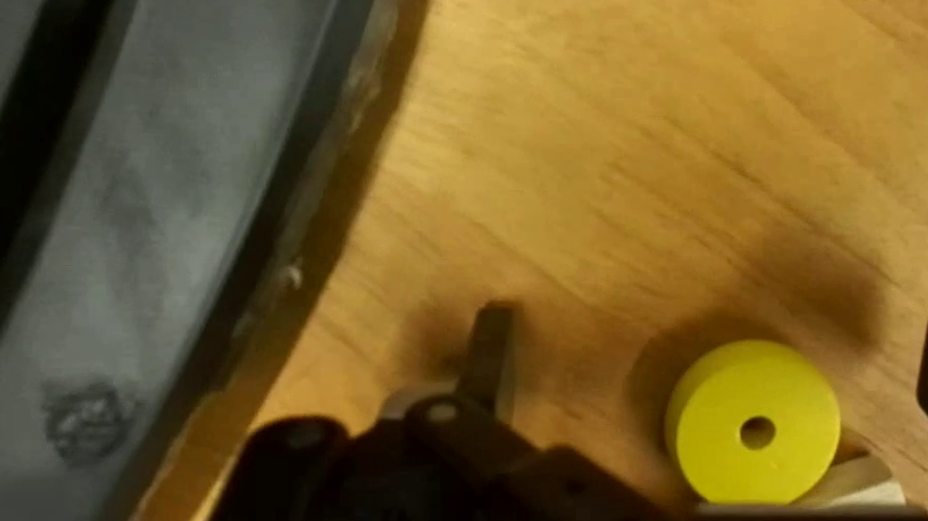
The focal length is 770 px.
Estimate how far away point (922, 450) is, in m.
0.18
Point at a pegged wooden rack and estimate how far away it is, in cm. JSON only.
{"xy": [857, 483], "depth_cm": 16.9}
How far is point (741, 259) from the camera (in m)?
0.16
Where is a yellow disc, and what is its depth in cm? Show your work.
Position in the image: (725, 434)
Edges: (665, 420), (840, 422)
Apparent size = √((840 − 665)² + (422 − 420)²) = 175 px
True size ≈ 3.7 cm
Depth = focal length × true size / apparent size = 770 × 3.7 / 175 = 16.3 cm
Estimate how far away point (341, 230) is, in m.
0.15
